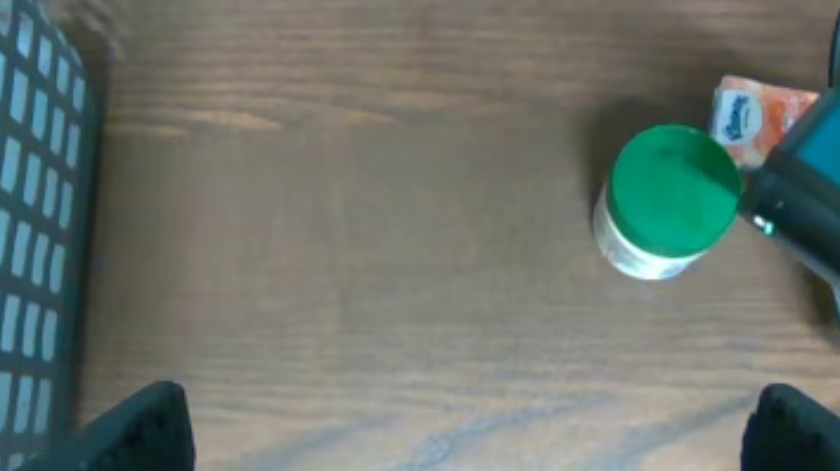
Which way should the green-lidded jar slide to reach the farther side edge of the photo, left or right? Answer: left
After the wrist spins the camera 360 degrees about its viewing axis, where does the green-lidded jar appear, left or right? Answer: right
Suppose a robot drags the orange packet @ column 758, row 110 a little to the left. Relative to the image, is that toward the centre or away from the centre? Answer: toward the centre
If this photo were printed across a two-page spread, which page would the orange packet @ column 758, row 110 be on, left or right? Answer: right
